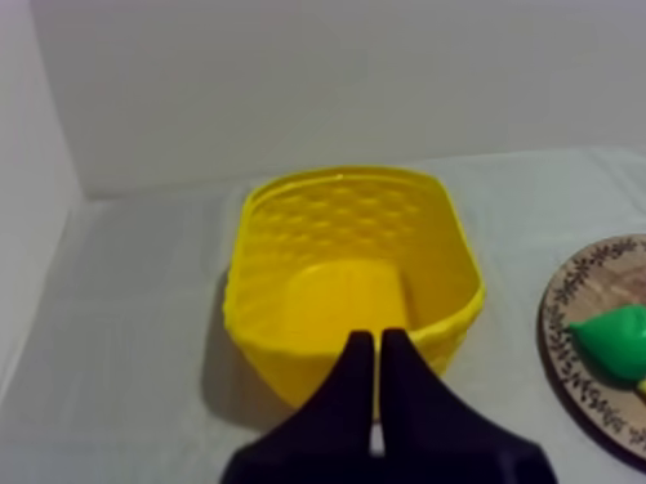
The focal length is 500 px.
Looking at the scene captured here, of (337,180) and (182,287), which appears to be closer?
(337,180)

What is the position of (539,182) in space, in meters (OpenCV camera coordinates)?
(0.303, -0.085, 0.652)

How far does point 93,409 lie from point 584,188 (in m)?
0.67

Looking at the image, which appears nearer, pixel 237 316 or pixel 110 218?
pixel 237 316

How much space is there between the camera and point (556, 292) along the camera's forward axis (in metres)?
0.47

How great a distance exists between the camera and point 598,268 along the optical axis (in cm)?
49.3

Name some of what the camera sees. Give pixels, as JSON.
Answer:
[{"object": "basket", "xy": [268, 337]}]

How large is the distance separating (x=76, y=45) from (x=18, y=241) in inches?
10.52

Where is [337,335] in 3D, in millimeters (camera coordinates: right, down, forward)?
(13, 90, 474)

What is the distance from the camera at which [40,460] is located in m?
0.38

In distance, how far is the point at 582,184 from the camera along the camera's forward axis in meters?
0.64

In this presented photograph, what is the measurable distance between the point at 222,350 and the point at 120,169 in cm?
36.8

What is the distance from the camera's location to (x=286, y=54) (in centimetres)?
61.7

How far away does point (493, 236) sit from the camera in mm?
570

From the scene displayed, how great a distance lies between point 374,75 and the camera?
0.64 m

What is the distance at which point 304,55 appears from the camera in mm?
620

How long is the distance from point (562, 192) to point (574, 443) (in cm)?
38.6

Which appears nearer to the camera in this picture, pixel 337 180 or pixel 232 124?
pixel 337 180
